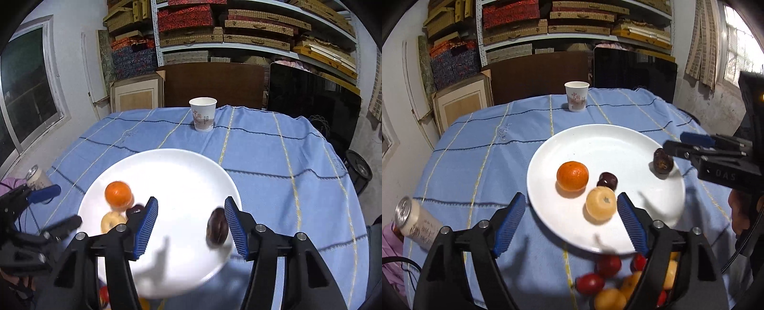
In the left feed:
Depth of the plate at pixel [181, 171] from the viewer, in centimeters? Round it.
27 centimeters
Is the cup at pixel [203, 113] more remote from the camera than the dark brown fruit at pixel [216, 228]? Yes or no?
Yes
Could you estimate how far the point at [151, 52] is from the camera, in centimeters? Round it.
106 centimeters
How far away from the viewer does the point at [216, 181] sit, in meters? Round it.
0.23 meters
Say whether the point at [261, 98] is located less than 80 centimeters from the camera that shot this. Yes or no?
No
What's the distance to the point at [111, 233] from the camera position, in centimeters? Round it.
7 centimeters
